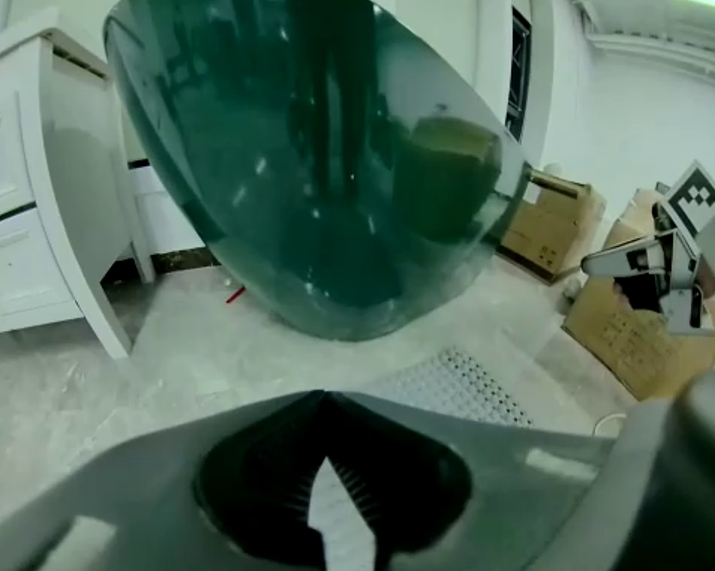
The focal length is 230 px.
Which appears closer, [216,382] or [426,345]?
[216,382]

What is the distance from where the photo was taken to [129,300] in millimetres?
551

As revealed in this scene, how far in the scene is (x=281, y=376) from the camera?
1.532ft

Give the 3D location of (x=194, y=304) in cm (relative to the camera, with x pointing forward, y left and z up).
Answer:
(60.0, 51.2, -6.6)

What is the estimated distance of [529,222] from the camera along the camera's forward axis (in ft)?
3.588

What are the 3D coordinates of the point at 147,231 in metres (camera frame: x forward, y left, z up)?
(0.609, 0.766, 0.200)

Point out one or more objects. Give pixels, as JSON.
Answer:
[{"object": "tub", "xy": [320, 147]}]

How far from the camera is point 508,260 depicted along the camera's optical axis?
1257mm

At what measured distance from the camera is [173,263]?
710 mm

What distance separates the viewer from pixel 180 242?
68.9 cm

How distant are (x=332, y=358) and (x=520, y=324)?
69.8 centimetres

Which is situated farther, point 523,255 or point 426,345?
point 523,255

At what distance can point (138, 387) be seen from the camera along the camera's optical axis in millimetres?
343

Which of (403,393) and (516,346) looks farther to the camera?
(516,346)

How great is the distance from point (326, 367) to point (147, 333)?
1.694 ft

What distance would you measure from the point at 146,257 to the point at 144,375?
1.665 ft

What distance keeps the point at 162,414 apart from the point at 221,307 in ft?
1.169

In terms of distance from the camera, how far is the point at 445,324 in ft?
2.316
